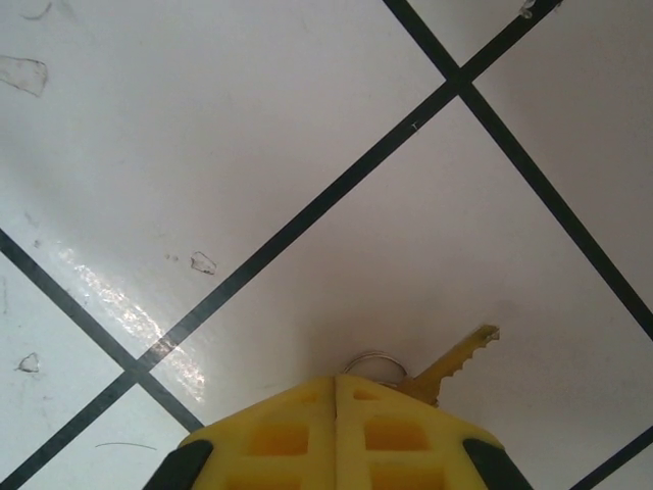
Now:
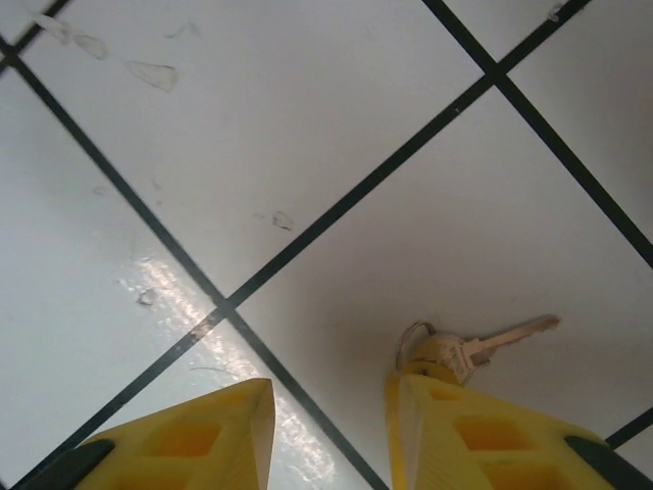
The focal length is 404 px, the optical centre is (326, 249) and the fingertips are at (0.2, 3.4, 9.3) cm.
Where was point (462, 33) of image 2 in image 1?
[420, 29]
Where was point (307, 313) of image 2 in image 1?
[239, 373]
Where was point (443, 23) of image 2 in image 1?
[397, 17]
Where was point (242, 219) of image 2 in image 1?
[150, 263]
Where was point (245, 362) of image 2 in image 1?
[165, 433]
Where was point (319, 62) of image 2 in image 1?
[243, 61]
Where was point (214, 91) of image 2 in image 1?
[102, 96]
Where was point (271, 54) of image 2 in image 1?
[178, 48]
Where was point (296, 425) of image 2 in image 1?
out of view
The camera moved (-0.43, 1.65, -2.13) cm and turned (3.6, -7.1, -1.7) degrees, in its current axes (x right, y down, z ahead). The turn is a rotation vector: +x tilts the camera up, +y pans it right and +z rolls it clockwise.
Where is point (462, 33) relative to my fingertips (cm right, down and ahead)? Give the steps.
Same point in image 1: (420, 29)
Lens distortion: small
With the camera's turn undone = (420, 29) rotated by (-3.6, 7.1, 1.7) degrees = (477, 57)
Shift in y = 57 − 33 = 24 px
Pixels from centre = 57 − 249 = -192 px
Depth = (focal length × move down − pixels from centre × move ahead) / shift = (404 × 1.65 − (-192) × (-2.13)) / 24 = (666.6 − 408.96) / 24 = 257.64 / 24 = 10.7 cm
Right of the camera = (x − centre x) × depth / focal length = (462 − 326) × 10.7 / 404 = 3.6 cm
Down from the camera = (y − centre y) × depth / focal length = (33 − 249) × 10.7 / 404 = -5.7 cm
Offset = (right, down, depth) − fingertips = (3.6, -5.7, 10.7) − (0.2, 3.4, 9.3) = (3.4, -9.1, 1.4) cm
Would the fingertips close on that exact spot? no
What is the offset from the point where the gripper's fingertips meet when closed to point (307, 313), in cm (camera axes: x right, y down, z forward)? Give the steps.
Same point in image 1: (239, 373)
Lens distortion: small
With the camera's turn undone = (239, 373) rotated by (-3.6, 7.1, 1.7) degrees = (285, 397)
Shift in y = 397 − 313 = 84 px
Pixels from centre = 397 − 249 = 148 px
Depth = (focal length × move down − pixels from centre × move ahead) / shift = (404 × 1.65 − 148 × (-2.13)) / 84 = (666.6 − (-315.24)) / 84 = 981.84 / 84 = 11.7 cm
Right of the camera = (x − centre x) × depth / focal length = (307 − 326) × 11.7 / 404 = -0.6 cm
Down from the camera = (y − centre y) × depth / focal length = (313 − 249) × 11.7 / 404 = 1.9 cm
Offset = (right, down, depth) − fingertips = (-0.6, 1.9, 11.7) − (0.2, 3.4, 9.3) = (-0.8, -1.5, 2.4) cm
Would the fingertips close on that exact spot? no
